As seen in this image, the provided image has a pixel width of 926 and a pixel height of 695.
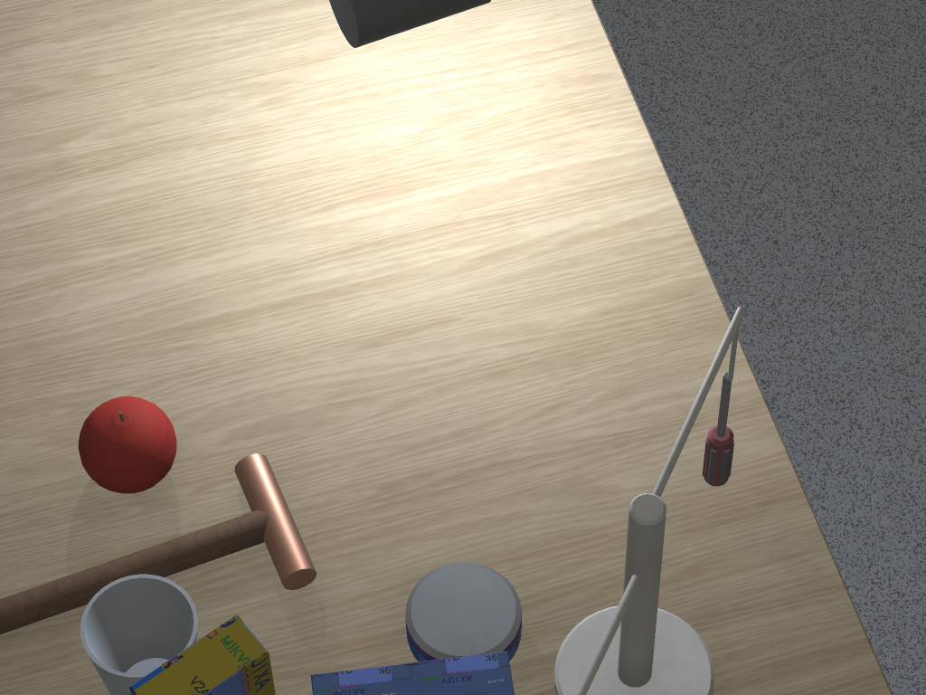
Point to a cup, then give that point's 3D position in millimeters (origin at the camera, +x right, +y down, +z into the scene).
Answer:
(137,628), at (-236, 203, 1915)

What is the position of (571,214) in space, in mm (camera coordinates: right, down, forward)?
(89, -109, 2183)

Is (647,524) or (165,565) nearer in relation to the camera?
(647,524)

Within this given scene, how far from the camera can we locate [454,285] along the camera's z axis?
2143 millimetres

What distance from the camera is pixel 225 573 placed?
1.990 meters

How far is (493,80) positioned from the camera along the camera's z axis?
7.443 feet

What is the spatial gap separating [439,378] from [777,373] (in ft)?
3.953

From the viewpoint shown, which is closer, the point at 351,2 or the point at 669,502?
the point at 351,2

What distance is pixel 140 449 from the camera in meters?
1.983

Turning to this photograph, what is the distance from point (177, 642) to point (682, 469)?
16.24 inches

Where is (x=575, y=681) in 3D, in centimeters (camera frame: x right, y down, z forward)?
(8.2, 24.2, 191.6)

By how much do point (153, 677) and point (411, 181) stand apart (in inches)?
23.70

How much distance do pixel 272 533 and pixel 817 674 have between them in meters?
0.417

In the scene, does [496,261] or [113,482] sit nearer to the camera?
[113,482]

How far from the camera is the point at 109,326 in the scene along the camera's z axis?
2.124 metres

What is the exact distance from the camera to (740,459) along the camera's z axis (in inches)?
80.38

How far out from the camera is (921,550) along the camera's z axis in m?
3.077

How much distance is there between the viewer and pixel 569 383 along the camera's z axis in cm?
208.5

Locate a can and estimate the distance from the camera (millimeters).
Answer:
(463, 614), 1926 millimeters
